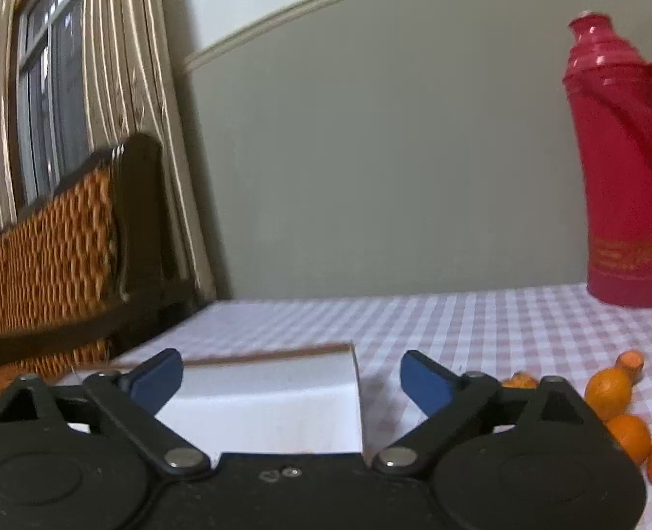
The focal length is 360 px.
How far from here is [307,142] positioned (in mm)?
621

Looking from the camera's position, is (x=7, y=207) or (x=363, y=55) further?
(x=7, y=207)

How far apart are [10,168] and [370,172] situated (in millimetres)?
1888

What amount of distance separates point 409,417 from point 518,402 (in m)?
0.206

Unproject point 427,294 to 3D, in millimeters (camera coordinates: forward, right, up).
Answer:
(587, 168, -49)

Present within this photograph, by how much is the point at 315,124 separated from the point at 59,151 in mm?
1292

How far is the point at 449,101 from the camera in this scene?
0.499m

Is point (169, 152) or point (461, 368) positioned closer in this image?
point (461, 368)

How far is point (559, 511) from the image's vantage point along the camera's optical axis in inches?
1.48

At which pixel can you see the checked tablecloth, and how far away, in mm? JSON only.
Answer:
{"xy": [471, 322], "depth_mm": 418}

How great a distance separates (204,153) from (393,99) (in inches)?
16.41

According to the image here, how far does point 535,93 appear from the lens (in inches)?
17.13

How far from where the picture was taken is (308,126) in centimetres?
61.2

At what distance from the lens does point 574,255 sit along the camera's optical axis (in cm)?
46.2

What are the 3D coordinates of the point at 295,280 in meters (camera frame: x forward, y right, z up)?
(0.695, -0.058, -0.030)

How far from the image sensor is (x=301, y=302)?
64.2 cm

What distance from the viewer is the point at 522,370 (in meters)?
0.288

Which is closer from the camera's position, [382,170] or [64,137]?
[382,170]
